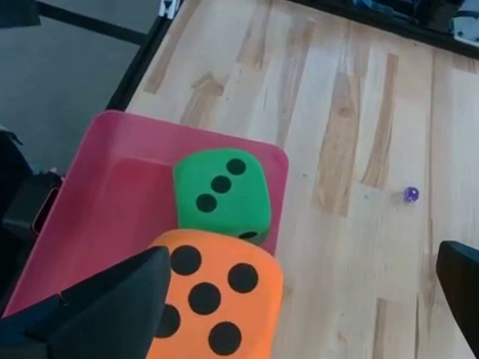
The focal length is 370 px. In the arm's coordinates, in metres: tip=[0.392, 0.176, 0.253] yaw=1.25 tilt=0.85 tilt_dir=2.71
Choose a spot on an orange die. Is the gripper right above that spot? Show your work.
Orange die: at (210, 307)
Where the gripper would land: (274, 325)
Error right in the image ≈ -0.034 m
Error up in the image ≈ 0.008 m
Image right, in the arm's axes = (cos(yaw), sin(yaw)) = (cos(1.25), sin(1.25)) = (0.315, 0.949)
Image up, in the arm's axes = (-sin(yaw), cos(yaw)) = (-0.949, 0.315)
Move = error right * image right + error up * image up = -0.034 * (0.315, 0.949) + 0.008 * (-0.949, 0.315) = (-0.018, -0.030) m
Target = tip + move = (0.392, 0.176) + (-0.018, -0.030) = (0.374, 0.146) m
Distance to move = sqrt((-0.018)^2 + (-0.030)^2) = 0.035 m
Lined up (within 0.02 m)? 0.035 >= 0.02, so no
